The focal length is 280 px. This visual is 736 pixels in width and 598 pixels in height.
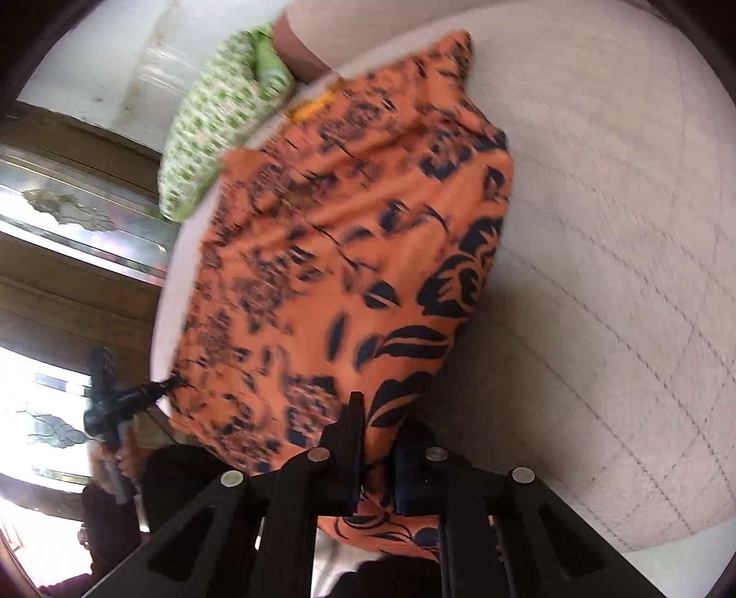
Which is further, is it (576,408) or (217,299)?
(217,299)

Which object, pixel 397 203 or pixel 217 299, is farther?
pixel 217 299

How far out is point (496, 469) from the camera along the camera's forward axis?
0.369ft

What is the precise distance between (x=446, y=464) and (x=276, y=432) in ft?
0.493

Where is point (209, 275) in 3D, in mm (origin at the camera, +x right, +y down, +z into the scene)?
(-228, -68, 345)

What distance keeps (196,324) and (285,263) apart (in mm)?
214

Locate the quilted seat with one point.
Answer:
(620, 275)

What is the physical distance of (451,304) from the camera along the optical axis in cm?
11.8

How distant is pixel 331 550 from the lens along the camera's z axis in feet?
0.487

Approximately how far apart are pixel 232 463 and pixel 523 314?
0.877 feet

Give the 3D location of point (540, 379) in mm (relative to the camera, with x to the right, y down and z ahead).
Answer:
(77, 26, 112)

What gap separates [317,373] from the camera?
6.77 inches

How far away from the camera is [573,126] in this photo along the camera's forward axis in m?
0.120

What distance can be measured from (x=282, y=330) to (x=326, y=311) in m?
0.049

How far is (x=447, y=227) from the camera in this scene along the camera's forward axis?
0.137 metres

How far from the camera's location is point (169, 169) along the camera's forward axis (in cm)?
51.0

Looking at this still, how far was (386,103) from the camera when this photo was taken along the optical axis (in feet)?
0.680

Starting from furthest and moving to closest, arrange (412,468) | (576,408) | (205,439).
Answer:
(205,439), (576,408), (412,468)
